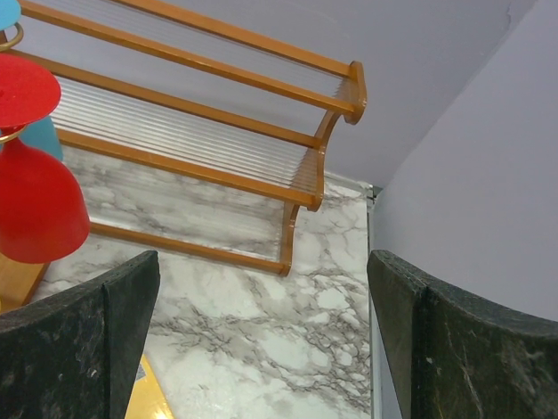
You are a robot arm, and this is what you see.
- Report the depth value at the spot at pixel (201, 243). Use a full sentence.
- From the lens, the spot at pixel (201, 243) is about 23.2 inches away.
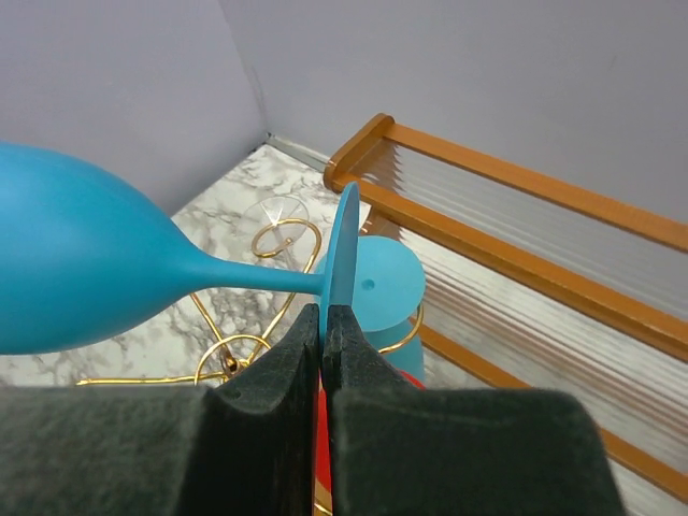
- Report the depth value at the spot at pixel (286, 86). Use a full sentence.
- From the lens, the spot at pixel (286, 86) is about 31.9 inches away.
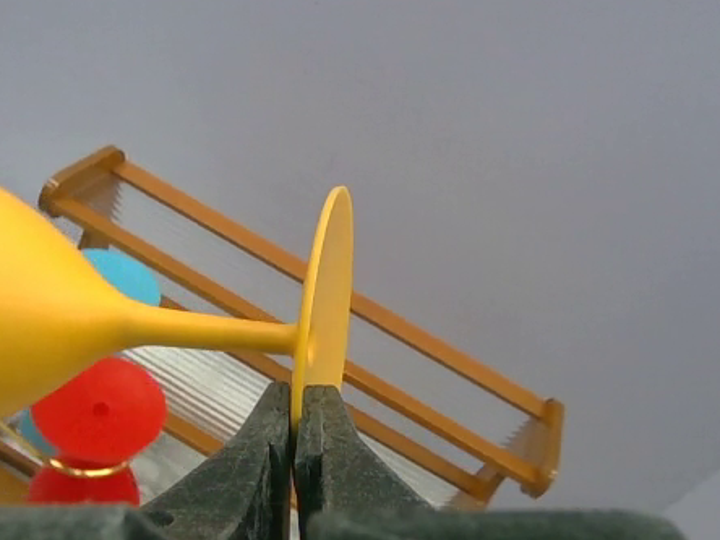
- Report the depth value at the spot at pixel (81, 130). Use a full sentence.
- From the lens, the spot at pixel (81, 130) is about 32.3 inches away.
